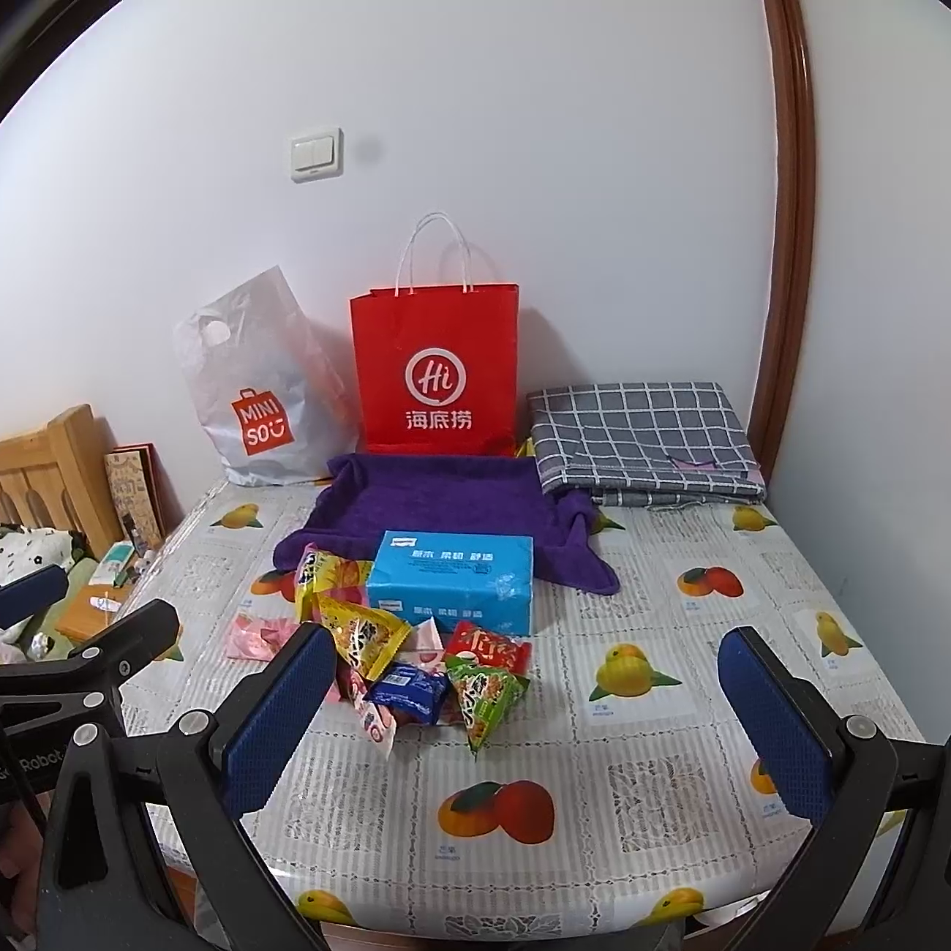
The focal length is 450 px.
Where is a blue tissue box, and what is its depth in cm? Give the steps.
Pixel: (439, 576)
Edges: (368, 579), (532, 586)
Apparent size = √((532 − 368)² + (586 − 579)²) = 164 px
Real size ≈ 15.3 cm
Distance = focal length × real size / apparent size = 450 × 15.3 / 164 = 42.0 cm
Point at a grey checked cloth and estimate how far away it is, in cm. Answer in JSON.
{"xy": [638, 444], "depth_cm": 65.9}
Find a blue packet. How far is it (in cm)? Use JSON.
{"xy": [415, 691], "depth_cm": 31.4}
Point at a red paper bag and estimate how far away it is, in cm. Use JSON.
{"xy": [435, 351], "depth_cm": 57.4}
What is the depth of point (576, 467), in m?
0.592
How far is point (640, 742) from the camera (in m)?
0.316
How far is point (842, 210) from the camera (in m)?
0.472
